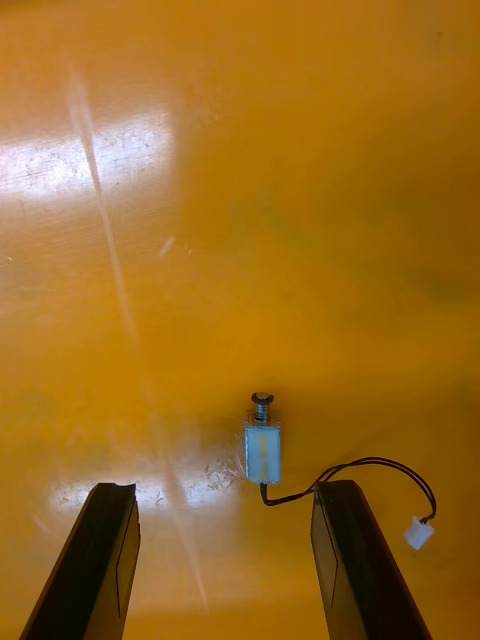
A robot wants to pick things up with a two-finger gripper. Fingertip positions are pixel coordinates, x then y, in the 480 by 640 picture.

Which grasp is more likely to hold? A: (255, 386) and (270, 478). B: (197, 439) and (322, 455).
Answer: B

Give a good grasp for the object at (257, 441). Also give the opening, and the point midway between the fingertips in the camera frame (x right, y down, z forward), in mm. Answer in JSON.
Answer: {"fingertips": [[211, 440], [312, 441]], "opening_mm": 34, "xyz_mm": [10, 44, 131]}

